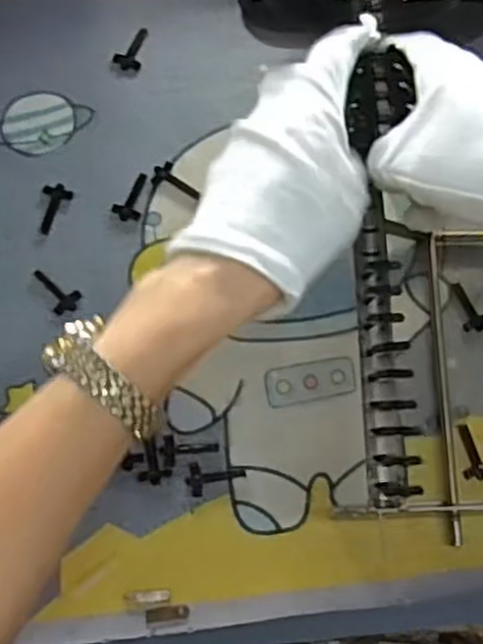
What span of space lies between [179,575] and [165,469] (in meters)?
0.05

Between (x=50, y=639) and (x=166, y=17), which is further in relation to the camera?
(x=166, y=17)

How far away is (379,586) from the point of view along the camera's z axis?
0.37 metres

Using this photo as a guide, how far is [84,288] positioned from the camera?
1.368 ft

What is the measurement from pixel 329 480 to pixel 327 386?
1.95 inches

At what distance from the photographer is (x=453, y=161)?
0.30 m

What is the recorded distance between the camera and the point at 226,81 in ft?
1.51

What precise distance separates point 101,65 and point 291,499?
0.27 metres

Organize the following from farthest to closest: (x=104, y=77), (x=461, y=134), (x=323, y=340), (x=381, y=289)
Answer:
(x=104, y=77) → (x=323, y=340) → (x=381, y=289) → (x=461, y=134)

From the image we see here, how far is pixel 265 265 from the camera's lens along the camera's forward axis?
11.91 inches

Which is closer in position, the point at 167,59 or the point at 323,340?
the point at 323,340

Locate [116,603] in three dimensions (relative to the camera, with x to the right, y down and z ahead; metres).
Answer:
(-0.061, 0.138, 0.374)

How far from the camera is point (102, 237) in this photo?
16.78 inches

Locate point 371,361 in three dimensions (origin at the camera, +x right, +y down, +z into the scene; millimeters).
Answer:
(61, 19, 350)

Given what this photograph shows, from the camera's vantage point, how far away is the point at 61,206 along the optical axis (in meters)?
0.43

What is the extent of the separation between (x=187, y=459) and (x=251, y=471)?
34 millimetres

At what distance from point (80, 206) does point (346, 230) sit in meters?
0.17

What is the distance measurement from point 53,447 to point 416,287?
222 mm

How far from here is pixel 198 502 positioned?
15.25 inches

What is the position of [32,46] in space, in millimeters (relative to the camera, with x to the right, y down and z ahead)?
(-121, -161, 466)

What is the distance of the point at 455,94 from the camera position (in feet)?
1.01

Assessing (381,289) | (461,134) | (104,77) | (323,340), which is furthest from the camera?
(104,77)

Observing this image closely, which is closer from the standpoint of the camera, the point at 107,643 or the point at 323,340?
the point at 107,643
